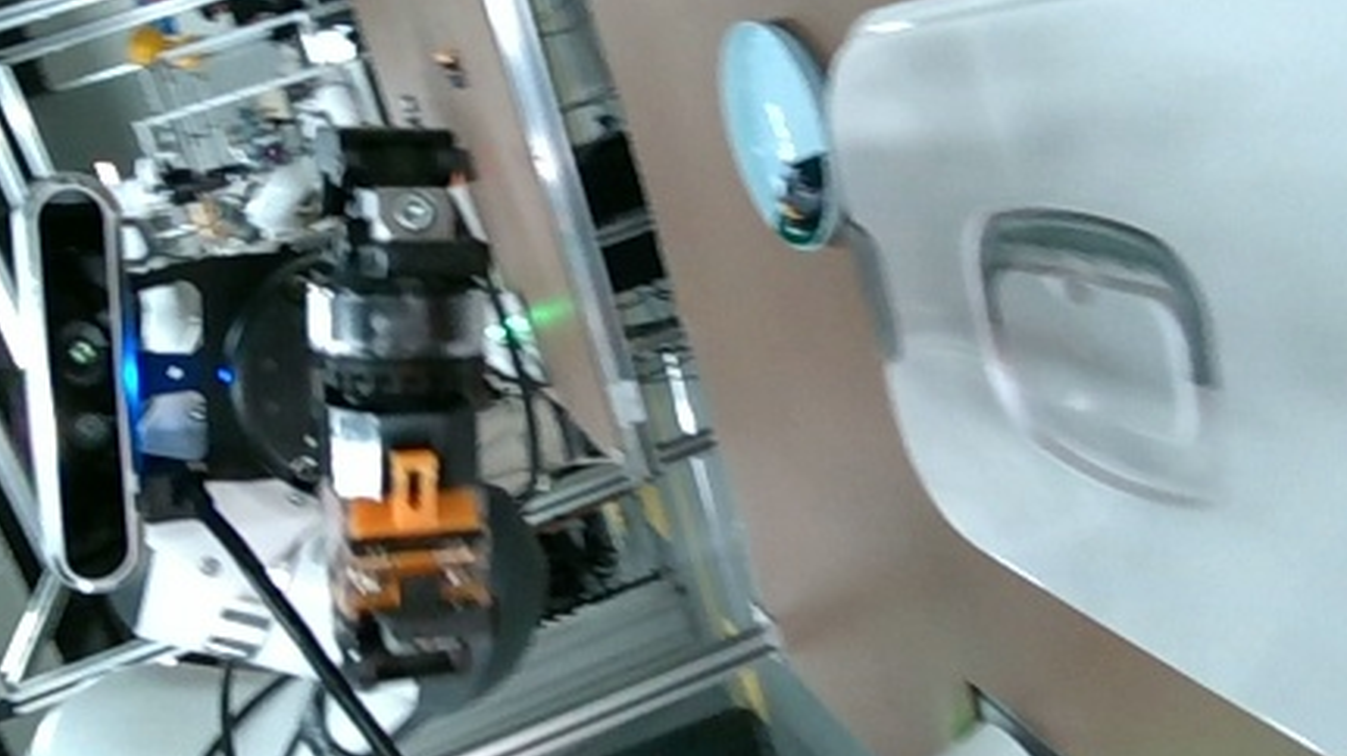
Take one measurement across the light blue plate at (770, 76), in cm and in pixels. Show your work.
Real size ≈ 17.2 cm
Edges: (763, 23), (792, 243)
Size in pixels = √((792 - 763)² + (243 - 23)²) = 222 px
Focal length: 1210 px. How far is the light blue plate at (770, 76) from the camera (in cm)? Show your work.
Depth = focal length × real size / size in pixels = 1210 × 17.2 / 222 = 93.7 cm
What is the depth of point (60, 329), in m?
0.35
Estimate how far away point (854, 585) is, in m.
1.20
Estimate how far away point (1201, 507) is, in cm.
36.2
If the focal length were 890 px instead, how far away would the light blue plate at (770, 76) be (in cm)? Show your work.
Depth = focal length × real size / size in pixels = 890 × 17.2 / 222 = 69.0 cm
